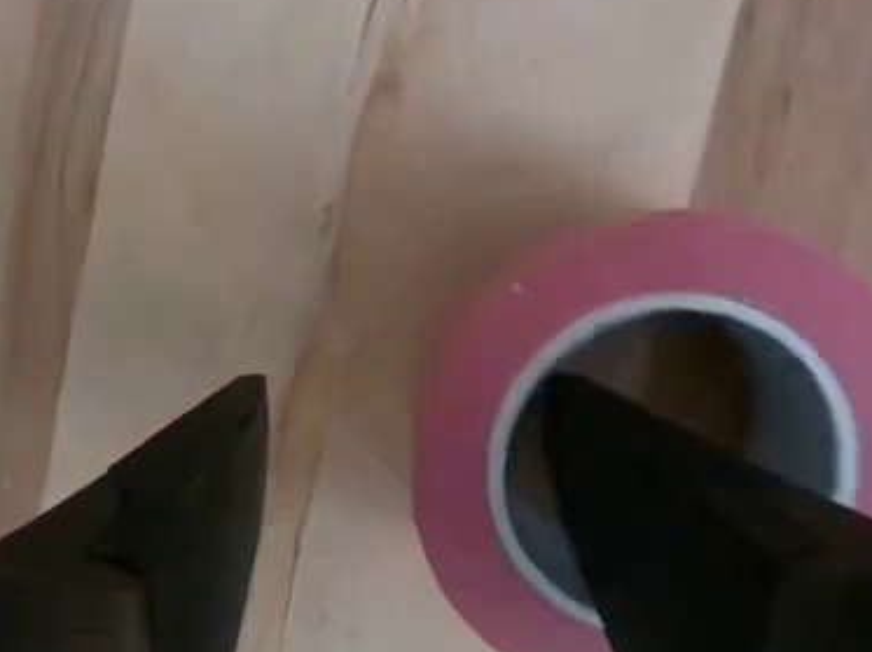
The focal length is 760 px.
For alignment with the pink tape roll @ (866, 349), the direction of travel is right.
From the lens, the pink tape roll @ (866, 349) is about 8.7 centimeters away.
